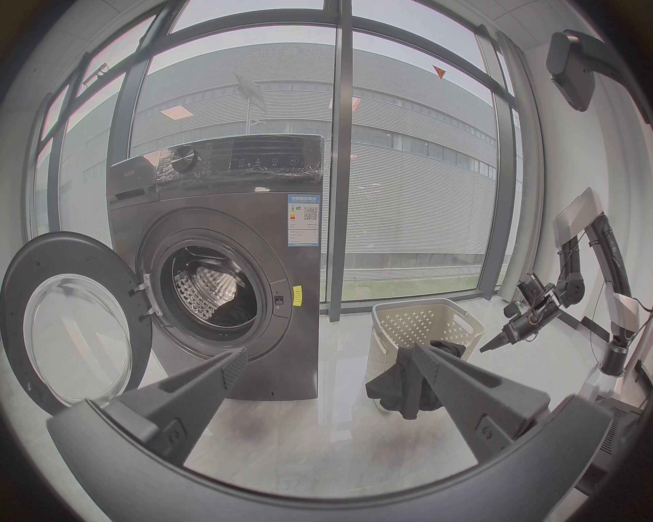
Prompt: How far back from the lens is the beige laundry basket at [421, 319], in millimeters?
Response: 672 mm

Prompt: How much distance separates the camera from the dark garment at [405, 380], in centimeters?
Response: 37.5 cm

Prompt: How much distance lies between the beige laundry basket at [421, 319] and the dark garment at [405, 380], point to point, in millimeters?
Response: 364 mm

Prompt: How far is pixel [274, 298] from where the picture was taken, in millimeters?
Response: 416 mm

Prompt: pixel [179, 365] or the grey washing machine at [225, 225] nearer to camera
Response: The grey washing machine at [225, 225]

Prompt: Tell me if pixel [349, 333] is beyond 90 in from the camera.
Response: Nope

